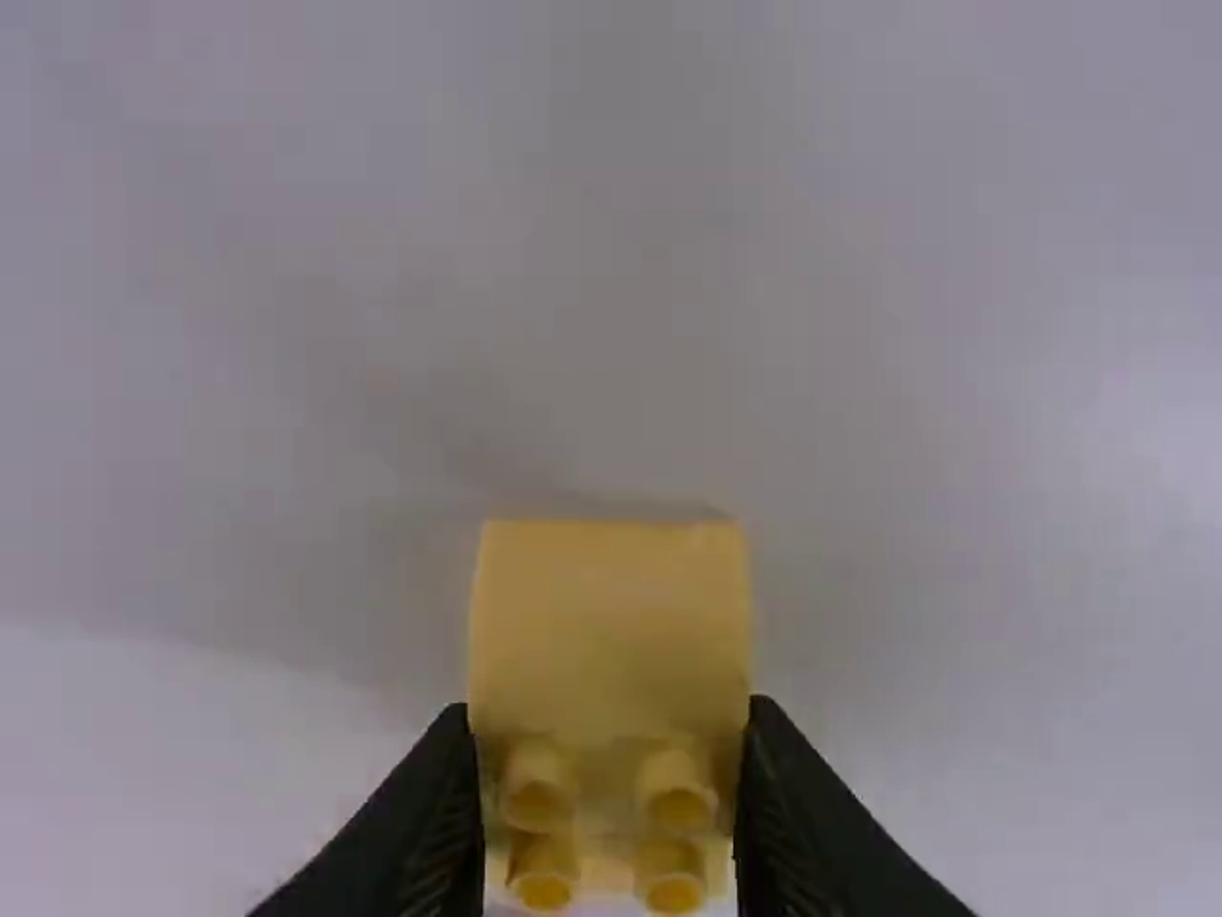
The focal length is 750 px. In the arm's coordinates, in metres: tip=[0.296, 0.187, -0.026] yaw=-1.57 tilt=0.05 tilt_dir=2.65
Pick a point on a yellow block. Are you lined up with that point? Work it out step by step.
Yellow block: pixel (611, 619)
Going straight down, the gripper lands at: (618, 742)
Error right in the image ≈ -0.001 m
Error up in the image ≈ 0.022 m
Image right, in the arm's axes = (cos(yaw), sin(yaw)) = (cos(-1.57), sin(-1.57)) = (0.001, -1.000)
Image up, in the arm's axes = (-sin(yaw), cos(yaw)) = (1.000, 0.001)
Move = error right * image right + error up * image up = -0.001 * (0.001, -1.000) + 0.022 * (1.000, 0.001) = (0.022, 0.001) m
New position = tip + move = (0.296, 0.187) + (0.022, 0.001) = (0.318, 0.188) m
Length of the move = sqrt(0.022^2 + 0.001^2) = 0.022 m
Lined up (within 0.02 m)? 0.022 >= 0.02, so no
